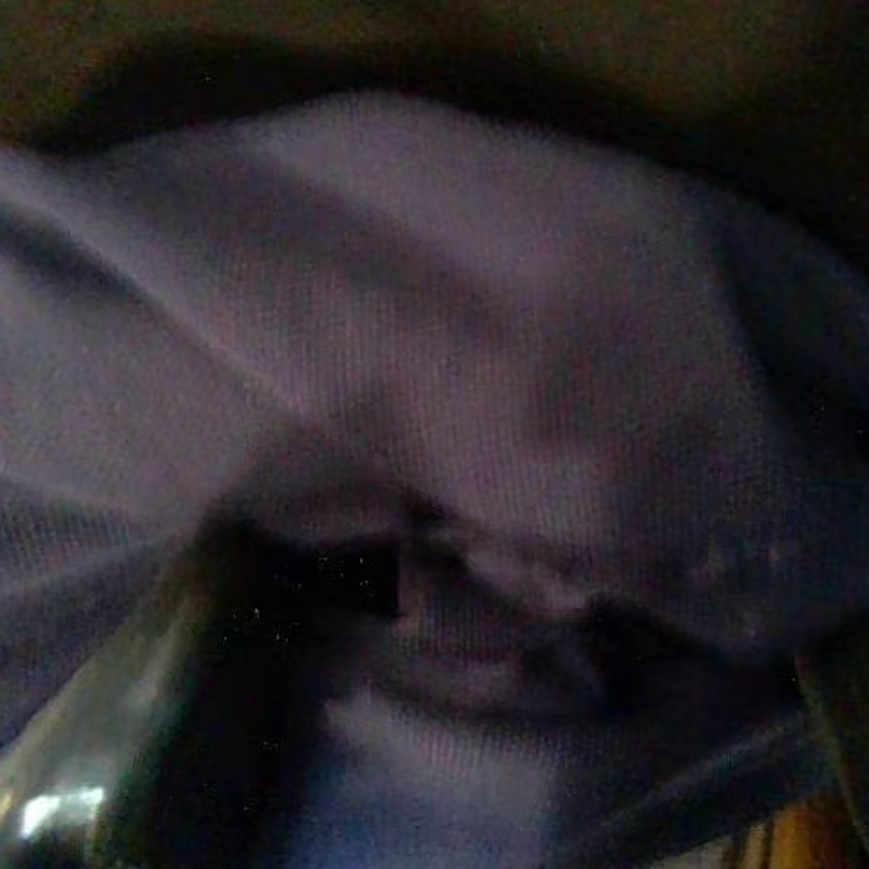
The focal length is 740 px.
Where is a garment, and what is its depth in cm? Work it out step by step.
Position in the image: (324, 317)
Opposite edges: (353, 95), (468, 707)
Size in the image = sqrt((468 - 353)^2 + (707 - 95)^2) = 623 px
Real size ≈ 6.5 cm
Distance from the camera = focal length * real size / size in the image = 740 * 6.5 / 623 = 7.7 cm
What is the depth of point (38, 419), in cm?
8.4
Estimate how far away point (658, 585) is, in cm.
7.2
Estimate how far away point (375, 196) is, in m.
0.08
